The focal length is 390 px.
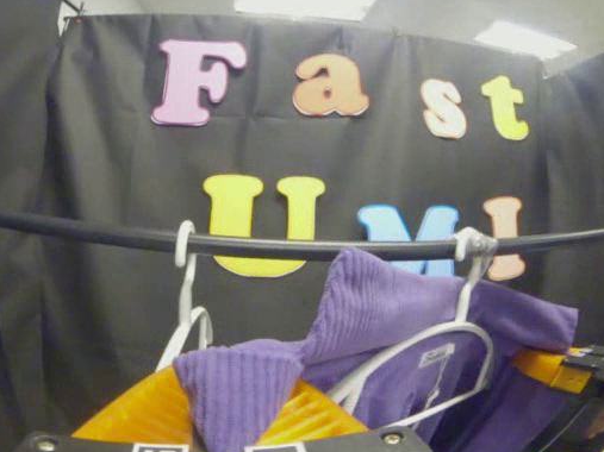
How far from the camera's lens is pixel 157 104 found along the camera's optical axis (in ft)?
3.386

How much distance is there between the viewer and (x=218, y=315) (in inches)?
40.03

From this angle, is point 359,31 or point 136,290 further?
point 359,31

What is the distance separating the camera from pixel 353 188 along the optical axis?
115.6 cm

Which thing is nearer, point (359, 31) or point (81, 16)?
point (81, 16)

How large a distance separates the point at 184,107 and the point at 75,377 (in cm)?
100.8

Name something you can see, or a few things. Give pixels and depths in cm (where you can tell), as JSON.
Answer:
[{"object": "purple ribbed garment", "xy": [385, 318]}, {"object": "black rail", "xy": [88, 231], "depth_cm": 30.8}, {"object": "white hanger", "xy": [464, 306]}]

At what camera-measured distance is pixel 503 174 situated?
4.367 feet

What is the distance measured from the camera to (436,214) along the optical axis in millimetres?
1201

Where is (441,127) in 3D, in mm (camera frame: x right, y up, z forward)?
(522, 370, 1280)

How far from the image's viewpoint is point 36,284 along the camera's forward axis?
86.5cm

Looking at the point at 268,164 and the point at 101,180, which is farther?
the point at 268,164

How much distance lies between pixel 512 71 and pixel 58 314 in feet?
6.794

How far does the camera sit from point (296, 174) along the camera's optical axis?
3.677 feet

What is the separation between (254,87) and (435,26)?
3021 millimetres

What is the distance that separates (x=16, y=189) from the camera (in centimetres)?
82.0

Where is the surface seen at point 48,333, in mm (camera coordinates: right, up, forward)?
(-694, -400, 891)

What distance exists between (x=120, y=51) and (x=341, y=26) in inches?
31.89
